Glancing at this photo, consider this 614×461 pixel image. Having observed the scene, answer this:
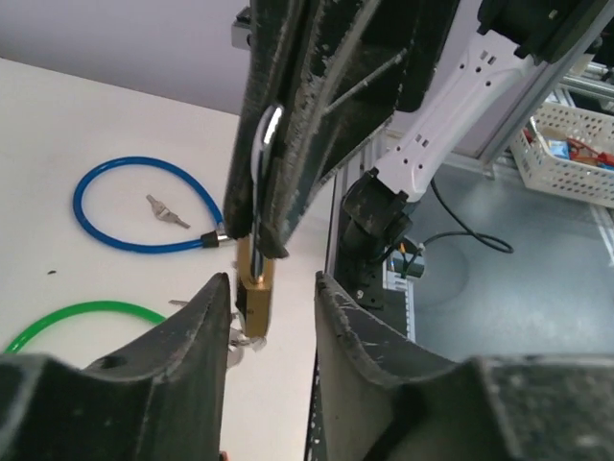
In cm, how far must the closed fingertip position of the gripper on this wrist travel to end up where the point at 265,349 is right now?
39.0

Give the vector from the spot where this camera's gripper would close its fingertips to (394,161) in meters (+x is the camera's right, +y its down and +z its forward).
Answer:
(0.117, -0.101, 0.356)

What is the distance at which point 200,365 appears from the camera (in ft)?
0.28

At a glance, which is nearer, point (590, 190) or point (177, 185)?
point (177, 185)

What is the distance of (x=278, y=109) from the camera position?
0.10 meters

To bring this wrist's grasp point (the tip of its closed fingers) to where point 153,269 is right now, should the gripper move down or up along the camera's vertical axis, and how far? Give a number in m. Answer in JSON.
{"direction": "down", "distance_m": 0.034}

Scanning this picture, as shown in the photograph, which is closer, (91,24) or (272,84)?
(272,84)

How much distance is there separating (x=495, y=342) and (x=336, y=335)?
57.9 centimetres

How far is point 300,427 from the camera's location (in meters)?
0.47

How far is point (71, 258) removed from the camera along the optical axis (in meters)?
0.52

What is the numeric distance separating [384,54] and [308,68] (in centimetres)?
4.4

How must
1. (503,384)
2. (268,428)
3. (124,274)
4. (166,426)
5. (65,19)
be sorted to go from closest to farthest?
(503,384) < (166,426) < (268,428) < (124,274) < (65,19)

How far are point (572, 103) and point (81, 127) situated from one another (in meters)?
1.15

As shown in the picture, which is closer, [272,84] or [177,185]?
[272,84]

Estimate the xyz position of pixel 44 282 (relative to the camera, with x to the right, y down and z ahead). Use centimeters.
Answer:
(-33.3, 6.6, 49.6)

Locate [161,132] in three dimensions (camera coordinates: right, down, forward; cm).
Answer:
(-25.5, -17.2, 70.4)

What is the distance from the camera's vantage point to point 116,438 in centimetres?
5.0

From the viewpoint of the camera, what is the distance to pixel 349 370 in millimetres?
79

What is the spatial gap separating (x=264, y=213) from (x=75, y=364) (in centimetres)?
45.6

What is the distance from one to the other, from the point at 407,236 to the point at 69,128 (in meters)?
0.59

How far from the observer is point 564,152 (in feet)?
2.71

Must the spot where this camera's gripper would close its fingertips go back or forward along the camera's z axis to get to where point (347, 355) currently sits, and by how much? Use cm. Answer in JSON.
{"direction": "back", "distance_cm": 6.7}

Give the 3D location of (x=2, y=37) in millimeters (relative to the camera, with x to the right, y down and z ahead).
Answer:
(-590, -372, 750)

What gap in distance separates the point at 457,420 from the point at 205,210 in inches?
23.84

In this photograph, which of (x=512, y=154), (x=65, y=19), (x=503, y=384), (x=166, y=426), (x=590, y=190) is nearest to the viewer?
(x=503, y=384)

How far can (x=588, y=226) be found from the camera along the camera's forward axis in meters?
0.80

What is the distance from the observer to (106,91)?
735 mm
